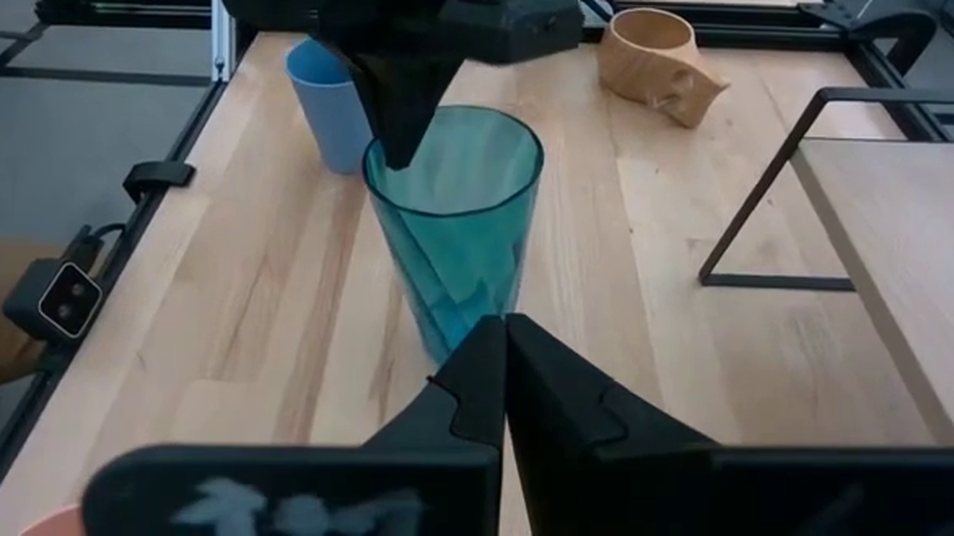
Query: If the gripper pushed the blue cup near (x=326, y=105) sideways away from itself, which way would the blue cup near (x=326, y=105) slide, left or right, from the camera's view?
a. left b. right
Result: a
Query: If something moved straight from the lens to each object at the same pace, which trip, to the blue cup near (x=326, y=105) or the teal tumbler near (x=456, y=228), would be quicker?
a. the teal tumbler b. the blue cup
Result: a
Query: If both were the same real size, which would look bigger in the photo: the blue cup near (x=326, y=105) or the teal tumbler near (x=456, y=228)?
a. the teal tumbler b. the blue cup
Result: a
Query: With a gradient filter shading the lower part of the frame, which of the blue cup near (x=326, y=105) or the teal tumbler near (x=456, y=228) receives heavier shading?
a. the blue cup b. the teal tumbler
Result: b
